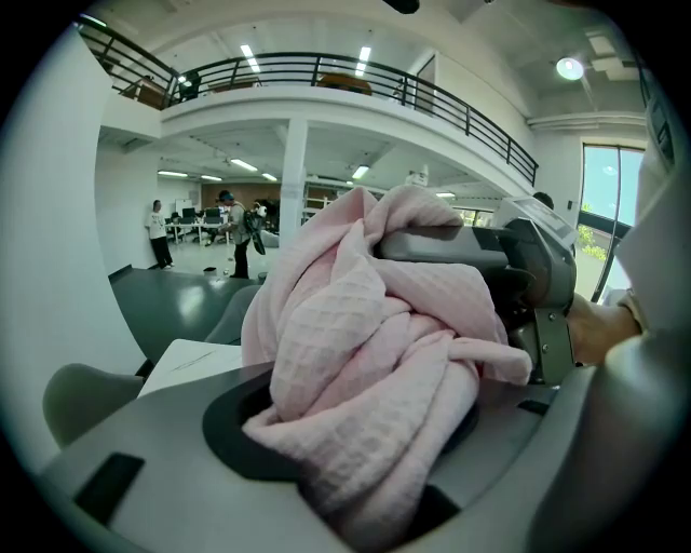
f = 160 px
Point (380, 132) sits 175cm from the camera.
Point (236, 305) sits 71cm from the camera.
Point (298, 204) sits 207cm from the camera.
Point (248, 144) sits 276cm from the camera.
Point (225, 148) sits 278cm from the camera.
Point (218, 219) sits 446cm from the camera.
